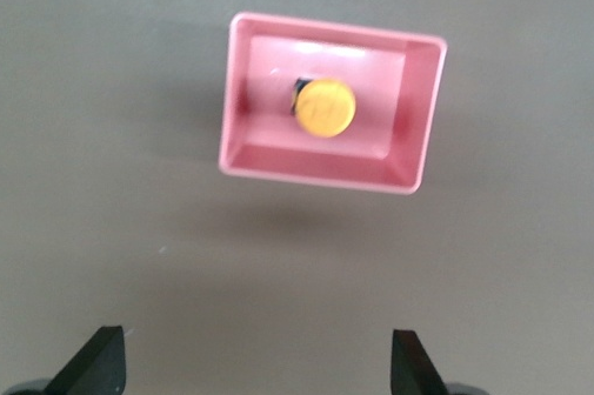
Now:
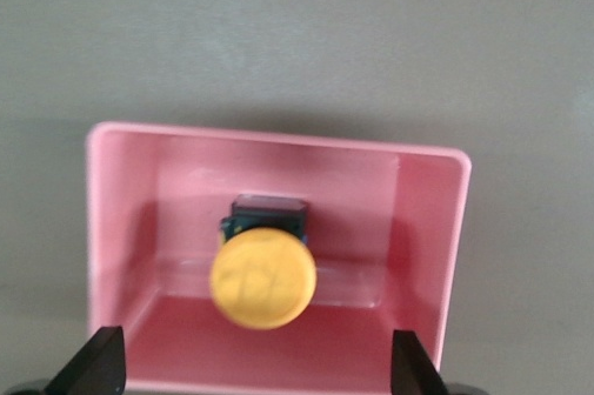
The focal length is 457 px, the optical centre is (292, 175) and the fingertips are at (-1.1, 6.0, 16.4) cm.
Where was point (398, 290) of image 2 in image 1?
[398, 144]
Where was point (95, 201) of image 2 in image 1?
[231, 62]
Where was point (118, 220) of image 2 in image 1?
[237, 79]
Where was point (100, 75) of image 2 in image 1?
out of view
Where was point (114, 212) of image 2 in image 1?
[236, 73]
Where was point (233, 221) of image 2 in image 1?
[303, 82]
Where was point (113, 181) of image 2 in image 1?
[239, 52]
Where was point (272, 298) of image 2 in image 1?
[330, 116]
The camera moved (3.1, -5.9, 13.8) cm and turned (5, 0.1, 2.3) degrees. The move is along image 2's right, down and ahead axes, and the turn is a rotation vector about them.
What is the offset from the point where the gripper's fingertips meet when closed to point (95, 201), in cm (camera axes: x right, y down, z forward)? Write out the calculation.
In image 1: (231, 62)
Lens distortion: small
Without the rotation = (231, 62) rotated by (-5, -0.1, -2.3) degrees = (228, 106)
Disparity in x = 228 - 95 = 133 px
Pixels from centre = 228 - 292 = -64 px
Depth = (focal length · move right - pixels from centre · move ahead) / disparity = (457 · 3.1 - (-64) · 13.8) / 133 = (1416.7 - (-883.2)) / 133 = 2299.9 / 133 = 17.3 cm
Right of the camera = (x - centre x) · depth / focal length = (95 - 292) · 17.3 / 457 = -7.5 cm
Down from the camera = (y - centre y) · depth / focal length = (201 - 175) · 17.3 / 457 = 1.0 cm
From the fingertips = (right, down, depth) - fingertips = (-7.5, 1.0, 17.3) - (-1.1, 6.0, 16.4) = (-6.4, -5.0, 0.9) cm
Between the fingers? no
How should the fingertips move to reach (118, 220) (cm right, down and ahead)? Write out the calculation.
In image 1: (237, 79)
Lens distortion: small
Without the rotation = (237, 79) rotated by (-5, -0.1, -2.3) degrees = (234, 122)
Disparity in x = 234 - 118 = 116 px
Pixels from centre = 234 - 292 = -58 px
Depth = (focal length · move right - pixels from centre · move ahead) / disparity = (457 · 3.1 - (-58) · 13.8) / 116 = (1416.7 - (-800.4)) / 116 = 2217.1 / 116 = 19.1 cm
Right of the camera = (x - centre x) · depth / focal length = (118 - 292) · 19.1 / 457 = -7.3 cm
Down from the camera = (y - centre y) · depth / focal length = (220 - 175) · 19.1 / 457 = 1.9 cm
From the fingertips = (right, down, depth) - fingertips = (-7.3, 1.9, 19.1) - (-1.1, 6.0, 16.4) = (-6.2, -4.1, 2.7) cm
Between the fingers? no
